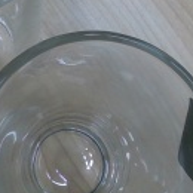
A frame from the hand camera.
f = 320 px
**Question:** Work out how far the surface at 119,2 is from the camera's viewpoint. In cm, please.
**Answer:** About 21.9cm from the camera.

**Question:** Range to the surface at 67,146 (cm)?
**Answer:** I'd estimate 17.9cm.

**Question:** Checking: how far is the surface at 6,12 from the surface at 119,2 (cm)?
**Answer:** The distance is about 13.9cm.

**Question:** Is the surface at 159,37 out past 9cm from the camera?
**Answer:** yes

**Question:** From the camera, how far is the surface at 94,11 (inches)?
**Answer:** About 8.4in.

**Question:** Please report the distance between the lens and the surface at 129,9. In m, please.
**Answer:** About 0.219m.

